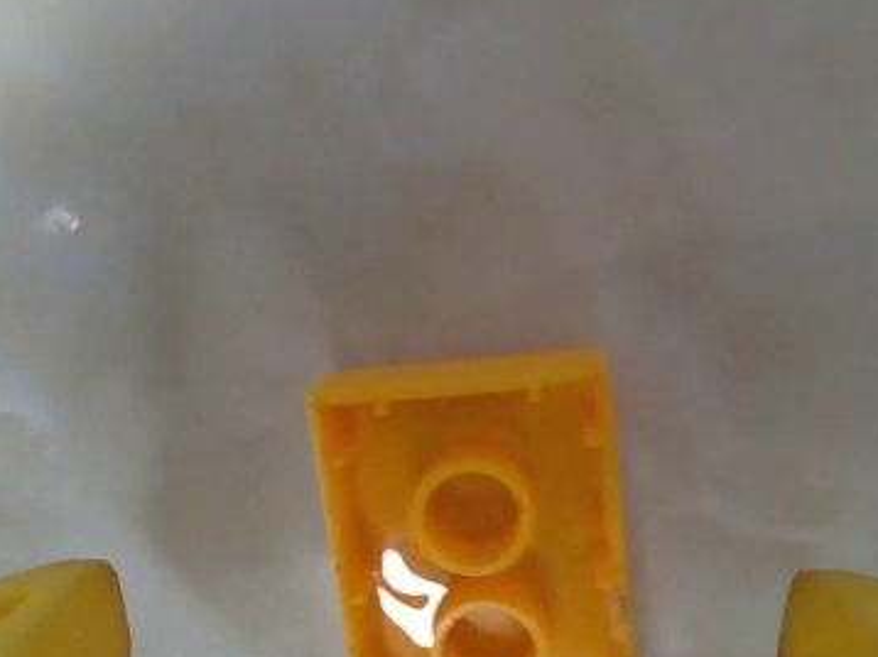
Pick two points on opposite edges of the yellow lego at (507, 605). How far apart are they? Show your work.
Real span ≈ 3.2 cm
Opposite edges: (344, 619), (625, 595)
Apparent span = √((625 - 344)² + (619 - 595)²) = 282 px
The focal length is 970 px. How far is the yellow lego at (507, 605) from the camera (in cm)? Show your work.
Distance = focal length · real span / apparent span = 970 · 3.2 / 282 = 11.0 cm
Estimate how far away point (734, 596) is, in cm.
11.6
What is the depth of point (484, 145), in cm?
11.0
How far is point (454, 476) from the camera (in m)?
0.109
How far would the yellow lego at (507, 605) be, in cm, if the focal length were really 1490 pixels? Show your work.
Distance = focal length · real span / apparent span = 1490 · 3.2 / 282 = 16.9 cm
